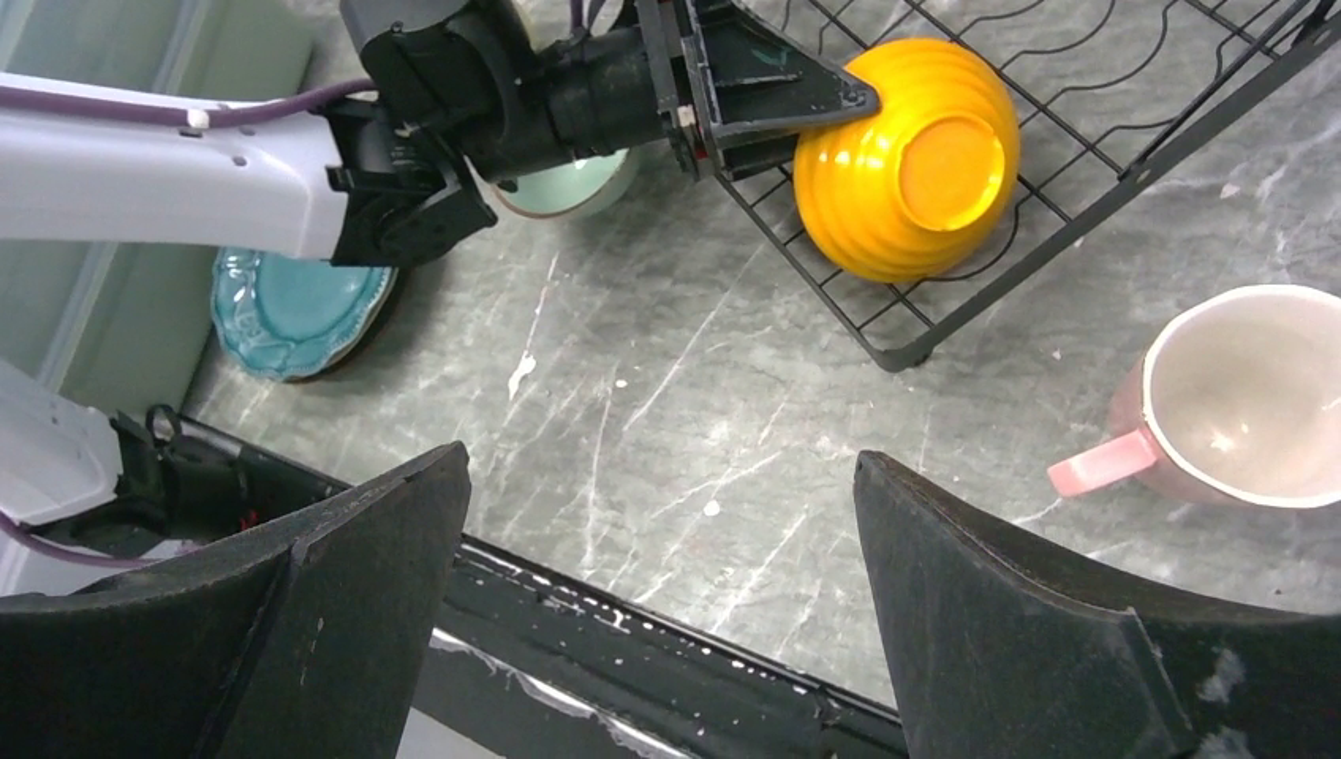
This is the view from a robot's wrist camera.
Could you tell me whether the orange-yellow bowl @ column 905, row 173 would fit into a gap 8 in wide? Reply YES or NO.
YES.
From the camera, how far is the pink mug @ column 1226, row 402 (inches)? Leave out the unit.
13
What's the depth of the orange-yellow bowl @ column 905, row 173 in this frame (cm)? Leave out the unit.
33
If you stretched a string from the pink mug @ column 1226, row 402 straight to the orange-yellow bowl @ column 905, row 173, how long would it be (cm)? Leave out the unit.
20
